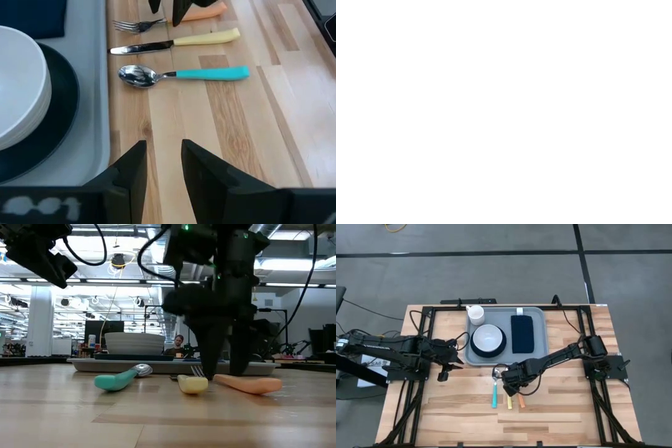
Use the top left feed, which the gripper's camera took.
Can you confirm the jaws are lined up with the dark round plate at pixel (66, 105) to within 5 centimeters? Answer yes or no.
No
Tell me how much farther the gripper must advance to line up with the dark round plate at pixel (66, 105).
0.143 meters
